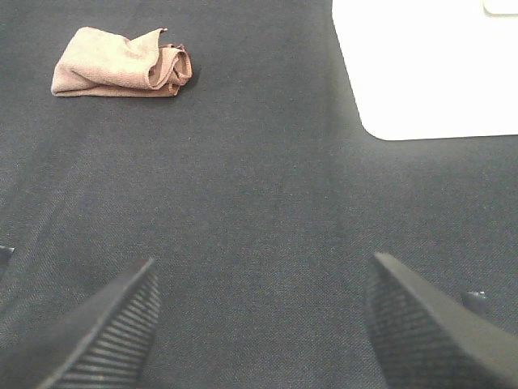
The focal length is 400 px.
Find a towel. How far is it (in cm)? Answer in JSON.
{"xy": [121, 62], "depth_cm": 51.8}
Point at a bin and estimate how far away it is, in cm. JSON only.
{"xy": [429, 65], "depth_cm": 49.2}
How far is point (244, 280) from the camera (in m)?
0.379
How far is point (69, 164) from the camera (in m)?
0.476
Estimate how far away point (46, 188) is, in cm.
45.4
